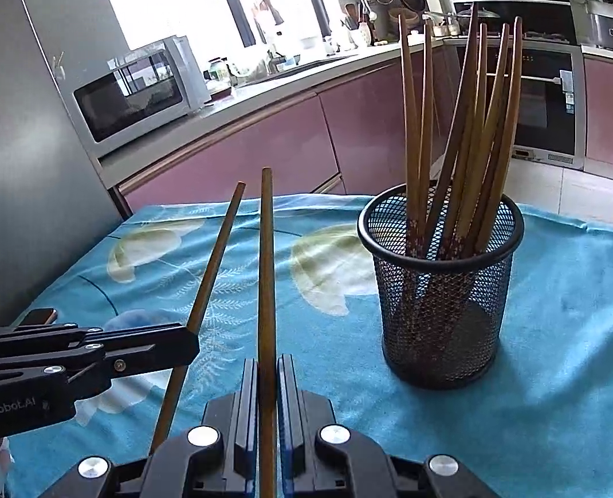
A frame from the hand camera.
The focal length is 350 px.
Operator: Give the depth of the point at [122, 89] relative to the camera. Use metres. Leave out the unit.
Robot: 0.786
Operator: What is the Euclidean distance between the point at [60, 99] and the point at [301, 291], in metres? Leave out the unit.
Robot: 0.547
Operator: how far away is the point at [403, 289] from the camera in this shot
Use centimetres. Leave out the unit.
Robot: 16.7
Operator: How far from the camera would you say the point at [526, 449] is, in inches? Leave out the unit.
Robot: 5.6
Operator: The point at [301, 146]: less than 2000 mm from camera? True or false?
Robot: true
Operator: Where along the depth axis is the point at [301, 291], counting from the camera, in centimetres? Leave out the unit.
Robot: 30.2
